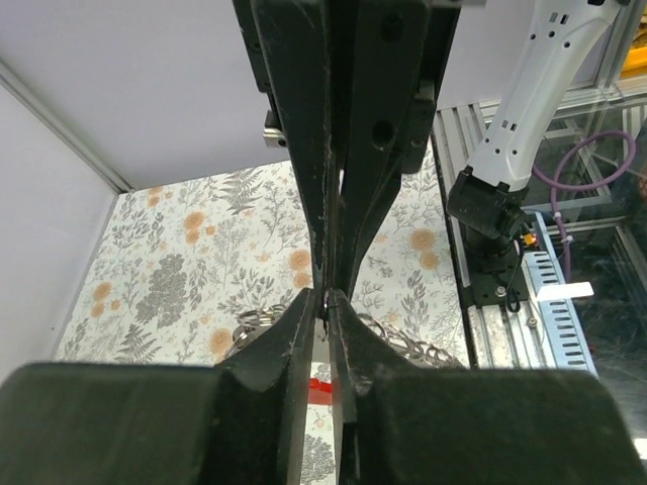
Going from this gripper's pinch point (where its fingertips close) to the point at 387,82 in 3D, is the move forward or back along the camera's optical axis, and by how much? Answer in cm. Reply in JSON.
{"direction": "back", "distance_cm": 2.9}

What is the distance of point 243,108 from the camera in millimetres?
768

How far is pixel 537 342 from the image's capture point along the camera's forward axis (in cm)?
49.3

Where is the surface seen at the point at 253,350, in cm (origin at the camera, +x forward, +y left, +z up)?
(8.9, 1.6, -2.3)

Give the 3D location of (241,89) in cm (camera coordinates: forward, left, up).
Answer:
(73.5, 15.9, 29.8)

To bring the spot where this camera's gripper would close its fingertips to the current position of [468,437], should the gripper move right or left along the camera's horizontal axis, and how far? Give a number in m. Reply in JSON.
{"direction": "right", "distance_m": 0.016}

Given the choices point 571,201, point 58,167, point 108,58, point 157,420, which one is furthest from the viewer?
point 58,167

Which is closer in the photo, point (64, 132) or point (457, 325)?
point (457, 325)

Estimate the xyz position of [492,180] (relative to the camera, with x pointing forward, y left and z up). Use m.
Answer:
(0.456, -0.194, 0.079)

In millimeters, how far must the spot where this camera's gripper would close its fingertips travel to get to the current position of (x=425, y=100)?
87

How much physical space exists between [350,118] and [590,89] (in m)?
0.767

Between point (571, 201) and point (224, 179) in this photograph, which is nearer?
point (571, 201)

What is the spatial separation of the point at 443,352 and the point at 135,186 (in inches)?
31.83

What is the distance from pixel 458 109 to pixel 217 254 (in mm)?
534

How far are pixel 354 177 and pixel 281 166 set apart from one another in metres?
0.688

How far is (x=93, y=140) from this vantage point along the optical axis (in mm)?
837

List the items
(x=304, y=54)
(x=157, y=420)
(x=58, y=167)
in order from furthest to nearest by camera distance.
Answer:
(x=58, y=167) > (x=304, y=54) > (x=157, y=420)

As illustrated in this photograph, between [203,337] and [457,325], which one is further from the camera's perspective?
[203,337]

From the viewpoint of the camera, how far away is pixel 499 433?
32 millimetres

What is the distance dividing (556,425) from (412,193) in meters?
0.664

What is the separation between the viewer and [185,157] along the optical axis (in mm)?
873

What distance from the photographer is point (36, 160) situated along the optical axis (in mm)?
750

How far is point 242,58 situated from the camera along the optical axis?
2.242ft

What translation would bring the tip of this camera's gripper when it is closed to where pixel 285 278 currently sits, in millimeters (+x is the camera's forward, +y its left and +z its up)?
(503, 63, -32)

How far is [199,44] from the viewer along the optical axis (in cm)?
66.4

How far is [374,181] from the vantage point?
140 millimetres

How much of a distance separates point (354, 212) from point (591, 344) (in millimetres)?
473
